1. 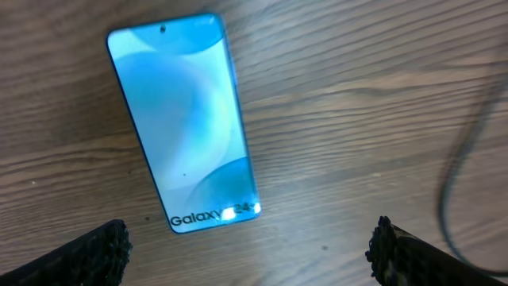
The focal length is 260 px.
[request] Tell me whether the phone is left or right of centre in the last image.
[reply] left
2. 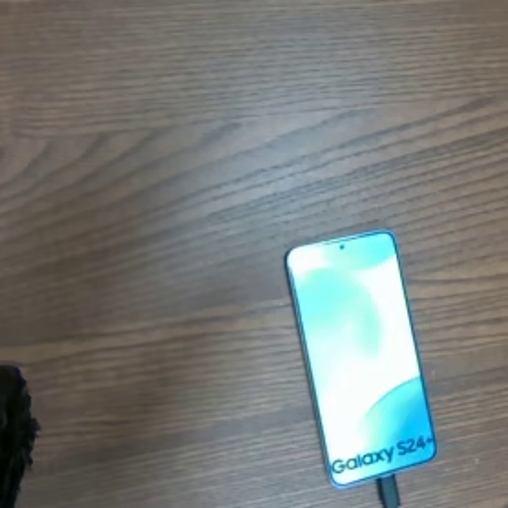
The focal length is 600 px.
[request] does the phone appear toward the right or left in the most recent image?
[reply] right
